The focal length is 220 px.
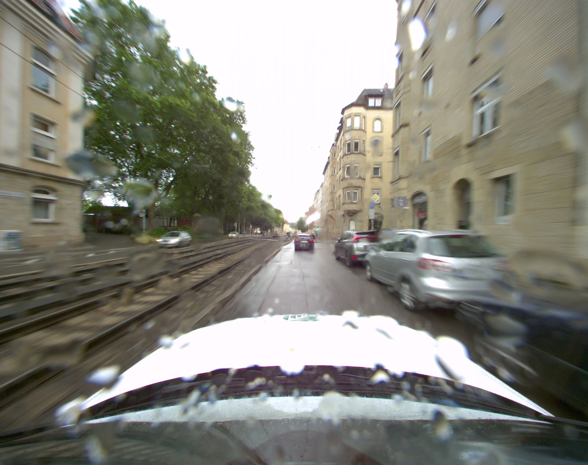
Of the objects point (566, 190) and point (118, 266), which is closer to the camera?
point (566, 190)

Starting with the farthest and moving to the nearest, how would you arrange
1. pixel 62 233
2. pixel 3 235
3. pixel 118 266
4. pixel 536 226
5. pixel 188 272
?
pixel 62 233 > pixel 3 235 > pixel 118 266 > pixel 188 272 > pixel 536 226

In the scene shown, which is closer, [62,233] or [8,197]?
[8,197]

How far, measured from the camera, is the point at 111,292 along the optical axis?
5512 mm

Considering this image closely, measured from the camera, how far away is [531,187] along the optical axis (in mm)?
6396

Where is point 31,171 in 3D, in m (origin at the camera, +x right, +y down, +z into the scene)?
(-15.98, -3.50, 13.20)

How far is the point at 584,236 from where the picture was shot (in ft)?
17.0

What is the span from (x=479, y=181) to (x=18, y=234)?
2281 centimetres

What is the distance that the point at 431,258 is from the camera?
3.94m

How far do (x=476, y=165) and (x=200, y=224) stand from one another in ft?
198

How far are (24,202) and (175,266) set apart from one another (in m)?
12.2

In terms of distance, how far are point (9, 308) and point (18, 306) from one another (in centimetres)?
14

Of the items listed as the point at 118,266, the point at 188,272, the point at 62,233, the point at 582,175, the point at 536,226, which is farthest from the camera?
the point at 62,233

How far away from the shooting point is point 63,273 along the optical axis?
6.93 meters

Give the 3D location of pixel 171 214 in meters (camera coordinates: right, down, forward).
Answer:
(-25.25, -3.20, 43.78)

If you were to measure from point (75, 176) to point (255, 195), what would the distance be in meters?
44.8

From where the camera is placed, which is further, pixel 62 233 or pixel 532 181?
pixel 62 233

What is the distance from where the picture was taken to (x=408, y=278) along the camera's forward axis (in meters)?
4.24

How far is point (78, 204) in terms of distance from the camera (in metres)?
16.1

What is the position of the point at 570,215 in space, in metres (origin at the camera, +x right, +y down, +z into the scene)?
(6.77, -0.39, 5.47)

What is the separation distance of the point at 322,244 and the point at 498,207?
20179 millimetres

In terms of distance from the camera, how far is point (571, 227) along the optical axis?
5.46 metres

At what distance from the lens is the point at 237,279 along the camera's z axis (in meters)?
6.70
